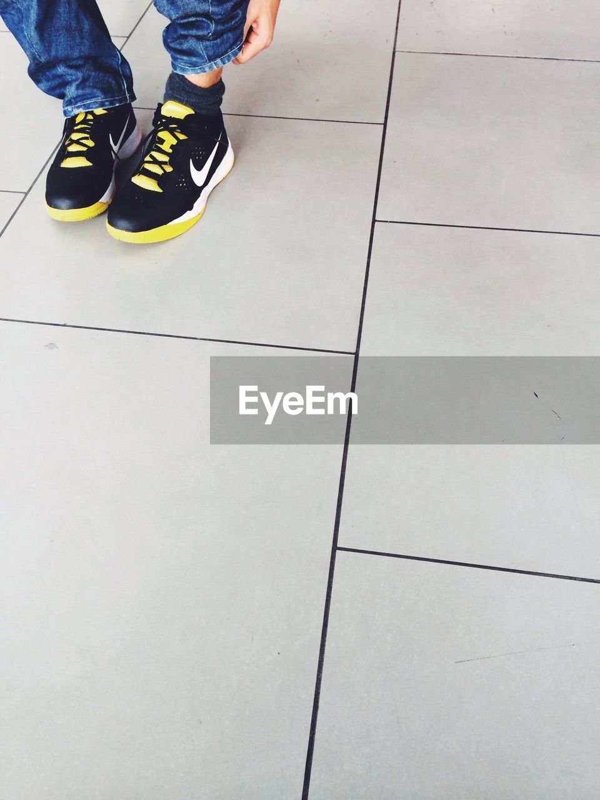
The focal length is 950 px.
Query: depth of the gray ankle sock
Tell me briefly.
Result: Estimated at 1.67 m.
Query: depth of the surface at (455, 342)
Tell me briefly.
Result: Estimated at 1.51 m.
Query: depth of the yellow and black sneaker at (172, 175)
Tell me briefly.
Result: Estimated at 1.67 m.
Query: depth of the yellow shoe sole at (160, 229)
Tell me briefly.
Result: Estimated at 1.64 m.
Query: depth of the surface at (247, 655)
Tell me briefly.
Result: Estimated at 1.24 m.
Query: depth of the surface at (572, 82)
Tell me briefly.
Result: Estimated at 1.94 m.
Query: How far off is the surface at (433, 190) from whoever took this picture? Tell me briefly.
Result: Looks like 1.72 m.
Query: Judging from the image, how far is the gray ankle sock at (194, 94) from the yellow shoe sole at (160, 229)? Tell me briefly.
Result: Around 0.25 m.
